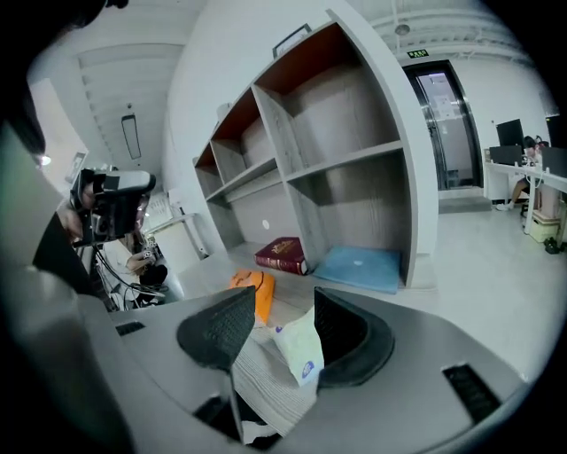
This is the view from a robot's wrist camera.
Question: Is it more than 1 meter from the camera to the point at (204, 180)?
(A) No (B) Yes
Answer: A

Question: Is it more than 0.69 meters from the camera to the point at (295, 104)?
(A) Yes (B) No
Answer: B

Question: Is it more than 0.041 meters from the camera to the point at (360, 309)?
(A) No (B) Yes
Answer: B

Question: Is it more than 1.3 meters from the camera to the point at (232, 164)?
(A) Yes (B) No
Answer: B

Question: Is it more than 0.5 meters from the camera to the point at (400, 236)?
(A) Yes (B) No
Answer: B

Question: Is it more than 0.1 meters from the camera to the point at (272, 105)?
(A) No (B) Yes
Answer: B

